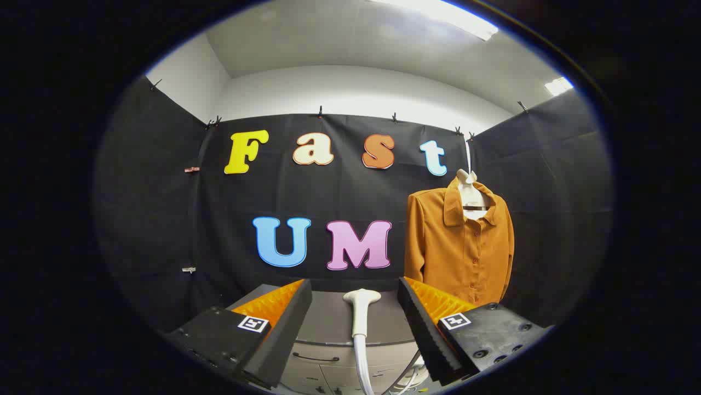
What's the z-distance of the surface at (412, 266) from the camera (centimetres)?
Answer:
Approx. 44.3 cm.
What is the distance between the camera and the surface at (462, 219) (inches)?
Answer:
Approx. 17.5 in.
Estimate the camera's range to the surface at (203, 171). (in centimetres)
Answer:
Approx. 85.4 cm.
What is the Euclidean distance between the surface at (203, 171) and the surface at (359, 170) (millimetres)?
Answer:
Approx. 1043 mm.
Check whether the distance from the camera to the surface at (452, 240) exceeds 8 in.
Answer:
Yes.
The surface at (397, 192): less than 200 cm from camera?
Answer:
Yes.
